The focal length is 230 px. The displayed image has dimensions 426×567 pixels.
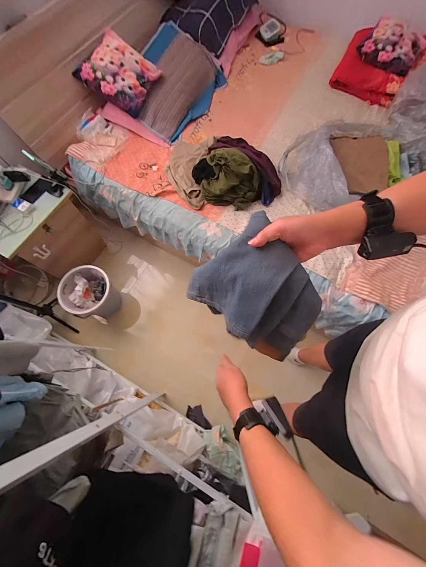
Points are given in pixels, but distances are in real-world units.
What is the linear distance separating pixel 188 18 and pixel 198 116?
45.2cm

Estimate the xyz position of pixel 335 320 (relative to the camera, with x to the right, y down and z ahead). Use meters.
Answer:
(0.539, 0.164, 1.001)

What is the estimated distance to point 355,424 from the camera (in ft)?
1.507

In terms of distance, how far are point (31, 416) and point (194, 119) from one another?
1481 mm

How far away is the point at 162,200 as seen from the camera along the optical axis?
3.635 ft

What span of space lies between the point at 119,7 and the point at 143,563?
1.934 metres

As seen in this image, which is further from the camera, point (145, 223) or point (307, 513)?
point (145, 223)

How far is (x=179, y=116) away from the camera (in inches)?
48.42

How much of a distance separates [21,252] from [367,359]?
1281 millimetres

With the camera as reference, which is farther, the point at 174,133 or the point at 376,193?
the point at 174,133

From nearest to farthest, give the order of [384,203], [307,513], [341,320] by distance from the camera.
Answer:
[307,513] < [384,203] < [341,320]

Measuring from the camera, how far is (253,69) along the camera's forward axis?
1321 millimetres

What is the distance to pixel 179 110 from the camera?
122.2 centimetres

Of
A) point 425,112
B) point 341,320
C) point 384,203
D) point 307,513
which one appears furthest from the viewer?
point 425,112

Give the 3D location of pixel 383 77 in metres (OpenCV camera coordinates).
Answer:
(0.888, -1.072, 1.184)

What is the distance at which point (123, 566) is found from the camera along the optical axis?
0.387 metres

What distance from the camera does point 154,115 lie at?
117.4cm

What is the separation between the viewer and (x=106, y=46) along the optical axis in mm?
1028

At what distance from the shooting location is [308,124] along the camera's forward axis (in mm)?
1243

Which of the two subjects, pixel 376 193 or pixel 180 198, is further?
pixel 180 198

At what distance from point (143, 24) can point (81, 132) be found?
2.078 feet

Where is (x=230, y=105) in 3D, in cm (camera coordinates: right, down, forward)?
(9.9, -100.1, 127.5)

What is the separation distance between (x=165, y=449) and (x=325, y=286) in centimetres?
95.6
